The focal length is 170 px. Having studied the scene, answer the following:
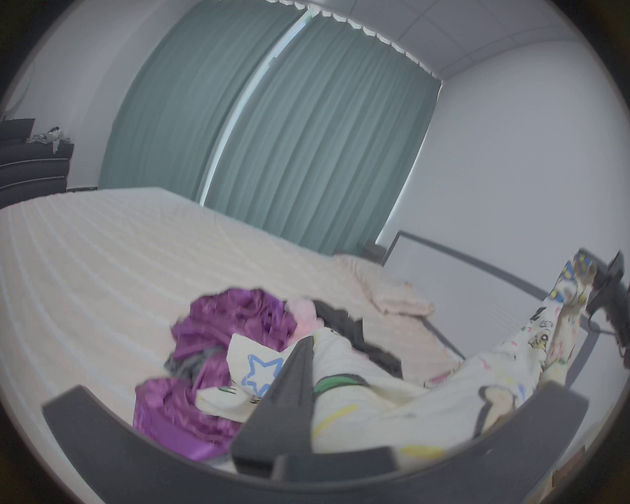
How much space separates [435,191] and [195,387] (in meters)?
1.596

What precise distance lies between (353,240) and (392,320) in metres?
1.124

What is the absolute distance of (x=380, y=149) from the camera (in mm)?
1432

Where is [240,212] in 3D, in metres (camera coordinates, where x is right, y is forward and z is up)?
(-0.679, 1.475, 0.360)

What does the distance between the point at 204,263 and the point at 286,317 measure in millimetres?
349

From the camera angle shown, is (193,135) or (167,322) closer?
(167,322)

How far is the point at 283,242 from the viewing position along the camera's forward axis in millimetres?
1135

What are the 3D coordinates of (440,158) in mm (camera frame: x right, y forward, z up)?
(1087, 1140, 800)

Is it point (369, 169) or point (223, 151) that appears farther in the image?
point (369, 169)

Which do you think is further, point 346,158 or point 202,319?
point 346,158

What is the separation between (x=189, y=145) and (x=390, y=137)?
1935 millimetres

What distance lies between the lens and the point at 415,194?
134.1 cm

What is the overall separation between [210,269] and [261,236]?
22.57 inches

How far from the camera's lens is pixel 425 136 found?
1388mm

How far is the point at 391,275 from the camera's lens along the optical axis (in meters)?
1.210

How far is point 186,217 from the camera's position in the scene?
74.6 cm

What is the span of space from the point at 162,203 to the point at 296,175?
1066 millimetres

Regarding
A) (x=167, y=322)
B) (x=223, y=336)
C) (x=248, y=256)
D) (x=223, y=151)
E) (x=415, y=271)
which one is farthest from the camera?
(x=223, y=151)

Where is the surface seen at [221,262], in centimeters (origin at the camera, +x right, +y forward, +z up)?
(-32.1, 54.4, -3.9)

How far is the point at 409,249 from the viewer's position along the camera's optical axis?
1.171 metres

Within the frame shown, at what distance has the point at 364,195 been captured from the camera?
1.588 metres

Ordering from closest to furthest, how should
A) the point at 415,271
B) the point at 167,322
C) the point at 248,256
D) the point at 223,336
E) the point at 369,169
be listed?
1. the point at 223,336
2. the point at 167,322
3. the point at 248,256
4. the point at 415,271
5. the point at 369,169

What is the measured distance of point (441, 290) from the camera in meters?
0.807
